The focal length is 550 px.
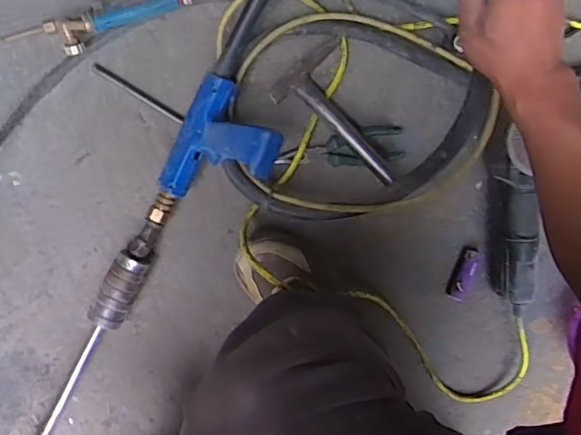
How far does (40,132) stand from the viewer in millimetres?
733

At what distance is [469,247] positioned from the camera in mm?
812

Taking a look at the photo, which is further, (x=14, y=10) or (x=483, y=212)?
(x=483, y=212)

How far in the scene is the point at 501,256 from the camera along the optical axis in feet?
2.551

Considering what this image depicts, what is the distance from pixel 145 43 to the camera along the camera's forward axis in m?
0.738

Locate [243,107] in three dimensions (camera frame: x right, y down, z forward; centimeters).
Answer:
(-6.5, -15.4, 77.0)

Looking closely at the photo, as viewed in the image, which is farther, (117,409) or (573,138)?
(117,409)

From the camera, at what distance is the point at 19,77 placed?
723 millimetres

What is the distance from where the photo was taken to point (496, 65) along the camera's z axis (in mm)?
460

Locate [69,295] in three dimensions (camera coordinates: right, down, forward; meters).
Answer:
(-0.303, 0.106, 0.758)

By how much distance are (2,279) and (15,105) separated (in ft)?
0.760

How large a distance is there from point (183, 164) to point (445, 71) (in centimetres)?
38.3

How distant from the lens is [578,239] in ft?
1.522

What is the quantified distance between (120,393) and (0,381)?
0.524 ft

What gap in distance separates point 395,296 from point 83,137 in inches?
19.27

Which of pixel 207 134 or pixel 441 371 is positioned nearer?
pixel 207 134

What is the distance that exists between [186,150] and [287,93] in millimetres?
161

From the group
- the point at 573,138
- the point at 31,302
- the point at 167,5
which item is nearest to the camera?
the point at 573,138

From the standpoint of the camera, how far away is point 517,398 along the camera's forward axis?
842 millimetres

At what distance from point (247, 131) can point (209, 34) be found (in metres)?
0.180

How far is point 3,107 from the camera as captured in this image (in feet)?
2.379

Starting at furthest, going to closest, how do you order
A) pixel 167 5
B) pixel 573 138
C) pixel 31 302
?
pixel 31 302, pixel 167 5, pixel 573 138

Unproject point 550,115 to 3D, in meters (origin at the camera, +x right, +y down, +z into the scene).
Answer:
(0.216, -0.085, 0.453)
